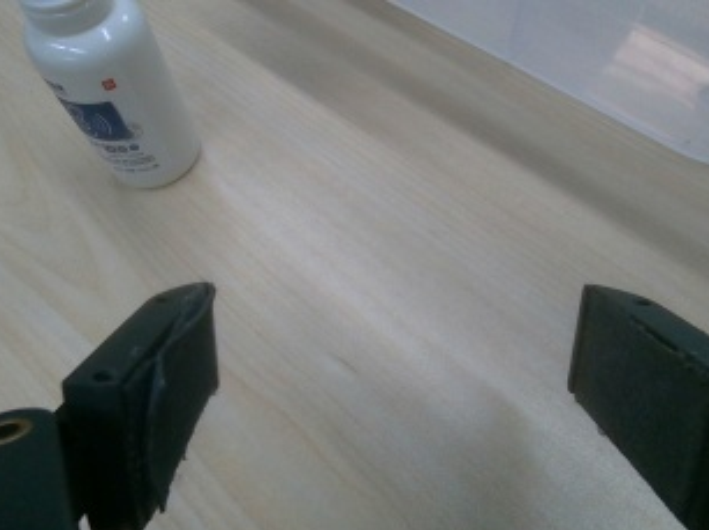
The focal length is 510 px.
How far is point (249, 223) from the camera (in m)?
0.157
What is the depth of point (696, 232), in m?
0.147
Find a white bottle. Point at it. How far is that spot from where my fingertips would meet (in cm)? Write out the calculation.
Where the fingertips would meet: pixel (386, 306), depth ~ 11.2 cm
White bottle: pixel (93, 52), depth ~ 12.1 cm
Forward = object depth - fingertip depth = 12.1 - 11.2 = 0.9 cm
Right of the fingertips ~ -7.0 cm
Down from the fingertips ~ -6.1 cm
Distance = sqrt(forward**2 + right**2 + down**2) = sqrt(0.9**2 + (-7.0)**2 + (-6.1)**2) = 9.3 cm
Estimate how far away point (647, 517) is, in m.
0.115
